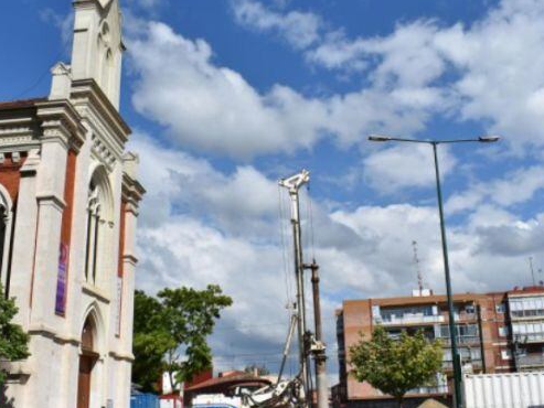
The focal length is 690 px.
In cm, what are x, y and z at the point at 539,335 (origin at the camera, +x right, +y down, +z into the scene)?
(2645, 1306, 6815)

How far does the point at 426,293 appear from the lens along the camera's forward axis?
76.3 meters

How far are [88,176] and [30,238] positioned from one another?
439cm

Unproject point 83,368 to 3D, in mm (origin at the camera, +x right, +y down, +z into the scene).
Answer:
(-7715, 6749, 28270)

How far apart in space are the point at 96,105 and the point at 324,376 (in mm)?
29465

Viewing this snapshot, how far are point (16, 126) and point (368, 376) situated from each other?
51.8ft

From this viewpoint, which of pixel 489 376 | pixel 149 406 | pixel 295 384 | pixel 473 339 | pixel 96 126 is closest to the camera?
pixel 489 376

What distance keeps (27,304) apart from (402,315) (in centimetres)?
5377

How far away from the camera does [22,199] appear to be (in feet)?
81.7

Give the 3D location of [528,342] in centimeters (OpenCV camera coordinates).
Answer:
(2533, 1371, 6809)

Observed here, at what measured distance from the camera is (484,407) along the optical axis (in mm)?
23072

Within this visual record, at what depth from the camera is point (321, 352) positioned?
170 feet

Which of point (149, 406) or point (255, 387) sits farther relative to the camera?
point (255, 387)

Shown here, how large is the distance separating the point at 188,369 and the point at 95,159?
25720 mm

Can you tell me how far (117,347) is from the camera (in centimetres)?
3096

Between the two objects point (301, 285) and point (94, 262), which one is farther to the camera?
point (301, 285)

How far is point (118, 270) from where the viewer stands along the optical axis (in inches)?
1297

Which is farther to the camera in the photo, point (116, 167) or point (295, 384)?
point (295, 384)

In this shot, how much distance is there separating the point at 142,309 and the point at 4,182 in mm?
27108

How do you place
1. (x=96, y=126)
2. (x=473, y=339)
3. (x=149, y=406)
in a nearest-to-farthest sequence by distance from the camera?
(x=96, y=126) < (x=149, y=406) < (x=473, y=339)

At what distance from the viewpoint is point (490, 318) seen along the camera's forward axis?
70.0m

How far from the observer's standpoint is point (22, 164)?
25751 mm

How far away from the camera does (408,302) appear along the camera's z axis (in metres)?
71.9
